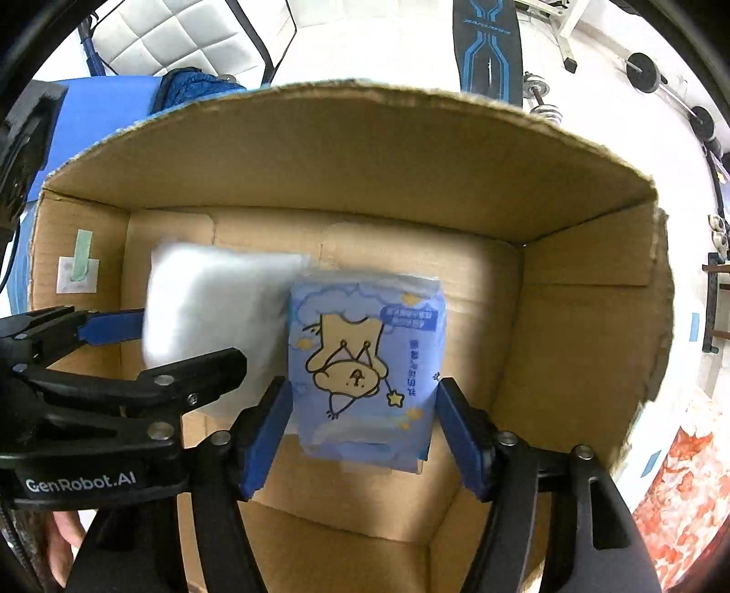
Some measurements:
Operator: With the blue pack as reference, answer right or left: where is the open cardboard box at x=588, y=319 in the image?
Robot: Right
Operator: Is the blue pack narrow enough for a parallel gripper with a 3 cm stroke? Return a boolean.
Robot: False
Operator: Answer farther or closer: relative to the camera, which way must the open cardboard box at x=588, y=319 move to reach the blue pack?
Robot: Farther
